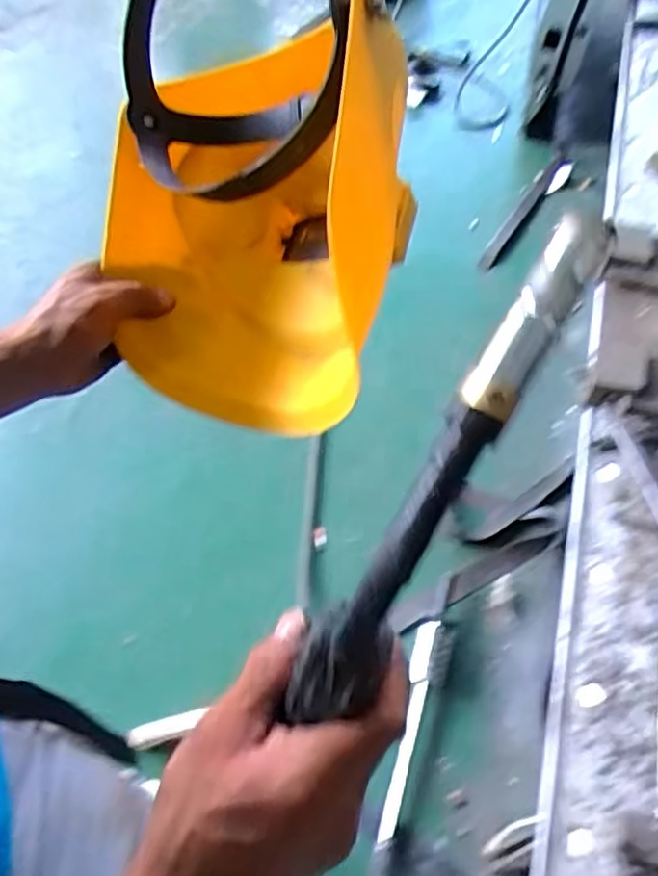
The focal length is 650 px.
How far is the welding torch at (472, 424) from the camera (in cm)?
27.0
